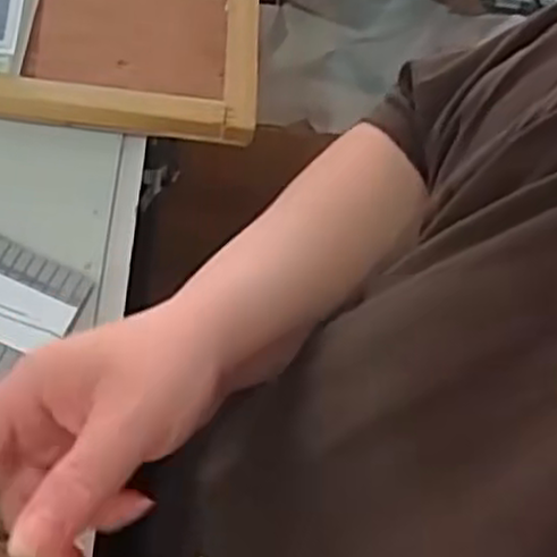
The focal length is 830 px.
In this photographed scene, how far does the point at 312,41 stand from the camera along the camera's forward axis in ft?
3.817

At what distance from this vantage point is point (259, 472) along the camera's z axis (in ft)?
1.216

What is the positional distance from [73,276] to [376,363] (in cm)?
20.6

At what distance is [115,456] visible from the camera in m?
0.291

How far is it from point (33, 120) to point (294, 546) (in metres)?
0.305

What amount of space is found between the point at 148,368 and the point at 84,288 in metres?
0.163

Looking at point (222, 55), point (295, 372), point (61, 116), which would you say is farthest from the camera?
point (222, 55)

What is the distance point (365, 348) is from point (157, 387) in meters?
0.082

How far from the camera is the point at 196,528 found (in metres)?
0.419

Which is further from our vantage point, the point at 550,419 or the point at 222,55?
the point at 222,55

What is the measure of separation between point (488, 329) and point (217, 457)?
17.1 cm

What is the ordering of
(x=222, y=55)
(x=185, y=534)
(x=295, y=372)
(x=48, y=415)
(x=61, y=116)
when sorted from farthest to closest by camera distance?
(x=222, y=55), (x=61, y=116), (x=185, y=534), (x=295, y=372), (x=48, y=415)

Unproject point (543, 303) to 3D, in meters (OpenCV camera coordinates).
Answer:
(0.082, 0.007, 0.277)

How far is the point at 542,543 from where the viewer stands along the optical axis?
0.832 ft

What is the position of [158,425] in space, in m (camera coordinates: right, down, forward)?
(-0.043, 0.052, 0.304)

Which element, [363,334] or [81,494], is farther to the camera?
[363,334]

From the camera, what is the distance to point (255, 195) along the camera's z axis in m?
0.837

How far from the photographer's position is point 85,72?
51.8cm

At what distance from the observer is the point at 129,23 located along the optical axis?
55.4 cm

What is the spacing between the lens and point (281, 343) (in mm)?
370

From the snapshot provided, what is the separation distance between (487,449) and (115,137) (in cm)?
32.3

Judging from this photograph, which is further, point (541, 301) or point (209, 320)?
point (209, 320)

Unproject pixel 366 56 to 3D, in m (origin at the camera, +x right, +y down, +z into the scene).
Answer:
(0.124, -0.311, 1.164)
